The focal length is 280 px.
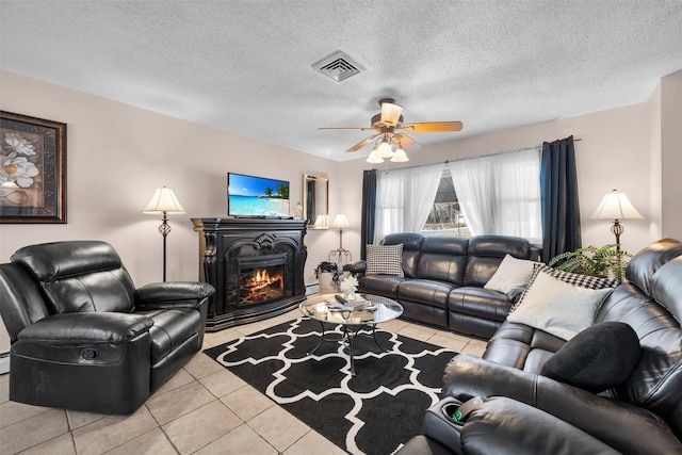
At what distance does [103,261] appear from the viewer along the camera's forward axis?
2.34 metres

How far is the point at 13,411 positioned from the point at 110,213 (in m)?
1.70

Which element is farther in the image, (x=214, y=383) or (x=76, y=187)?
(x=76, y=187)

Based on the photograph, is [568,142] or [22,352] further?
[568,142]

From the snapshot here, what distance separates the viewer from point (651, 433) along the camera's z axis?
2.53ft

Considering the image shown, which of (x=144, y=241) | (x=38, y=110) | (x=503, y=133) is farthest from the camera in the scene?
(x=503, y=133)

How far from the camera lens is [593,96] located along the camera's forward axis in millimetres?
2732

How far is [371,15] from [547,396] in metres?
2.04

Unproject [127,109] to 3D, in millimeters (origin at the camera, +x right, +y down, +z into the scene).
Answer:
(-2232, -1236, 2932)

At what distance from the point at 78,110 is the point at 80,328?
2.20 metres

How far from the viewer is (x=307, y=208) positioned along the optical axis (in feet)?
15.9

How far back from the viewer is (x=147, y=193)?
3.09m

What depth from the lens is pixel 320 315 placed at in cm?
236

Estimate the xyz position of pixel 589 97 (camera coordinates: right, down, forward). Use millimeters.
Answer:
(2443, -1277, 2756)

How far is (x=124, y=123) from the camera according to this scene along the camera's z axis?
290cm

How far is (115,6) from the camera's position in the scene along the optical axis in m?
1.63

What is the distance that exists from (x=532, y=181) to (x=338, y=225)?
2.88 meters

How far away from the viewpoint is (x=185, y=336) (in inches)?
84.2

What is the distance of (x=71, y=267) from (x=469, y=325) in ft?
11.4

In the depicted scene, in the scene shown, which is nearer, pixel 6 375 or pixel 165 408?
pixel 165 408

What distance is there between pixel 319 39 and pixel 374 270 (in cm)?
285

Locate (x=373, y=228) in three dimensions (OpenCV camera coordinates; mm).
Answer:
(568, 19, 4902)

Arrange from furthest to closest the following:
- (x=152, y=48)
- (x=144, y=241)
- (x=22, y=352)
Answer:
(x=144, y=241) → (x=152, y=48) → (x=22, y=352)
